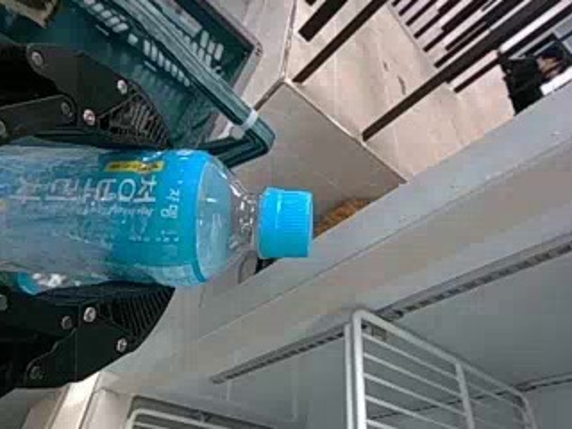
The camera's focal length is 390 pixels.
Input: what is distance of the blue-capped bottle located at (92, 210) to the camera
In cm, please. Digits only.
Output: 17.1
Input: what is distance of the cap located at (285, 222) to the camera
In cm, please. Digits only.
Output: 18.5
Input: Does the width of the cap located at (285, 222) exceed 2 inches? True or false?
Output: False
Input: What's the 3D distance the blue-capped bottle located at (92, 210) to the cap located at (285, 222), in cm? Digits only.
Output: 8.6
